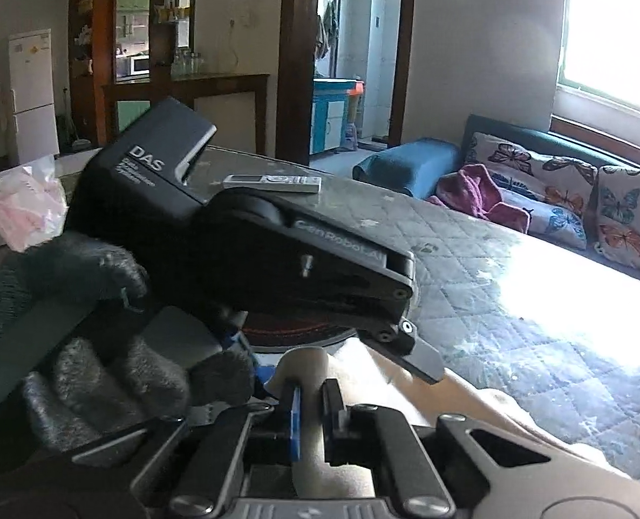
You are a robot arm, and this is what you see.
Of point (542, 32) and point (197, 377), the more distant from the viewpoint is point (542, 32).
Of point (189, 82) and point (327, 127), the more distant from the viewpoint is point (327, 127).
Of point (135, 319) and point (639, 299), the more distant from the viewpoint is point (639, 299).
The z-distance from the camera to point (585, 175) is 1.52 meters.
A string stretched from point (542, 32) to point (189, 82) would measure 2.09 meters.
